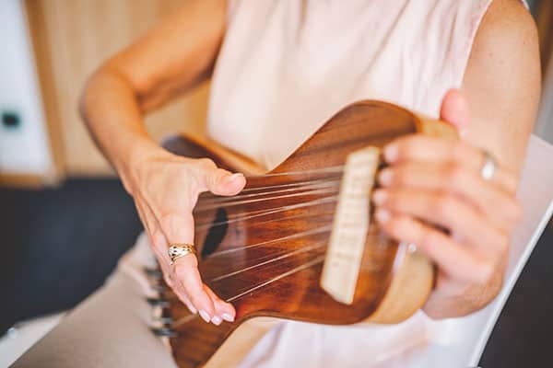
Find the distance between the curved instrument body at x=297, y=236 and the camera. 61.3 cm
